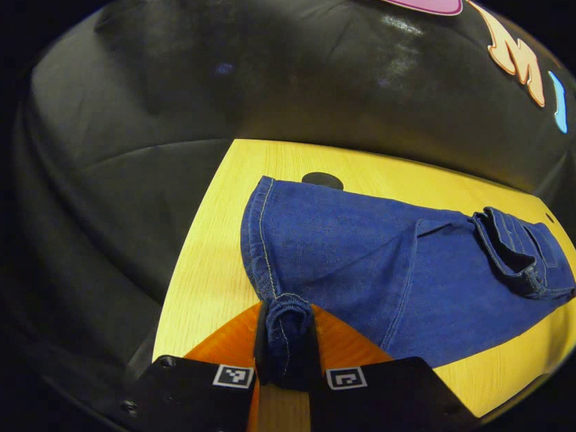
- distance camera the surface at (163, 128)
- 31.1 cm
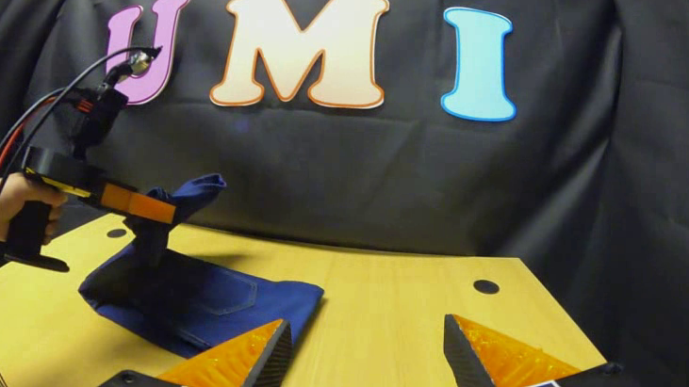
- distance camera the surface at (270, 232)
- 82.9 cm
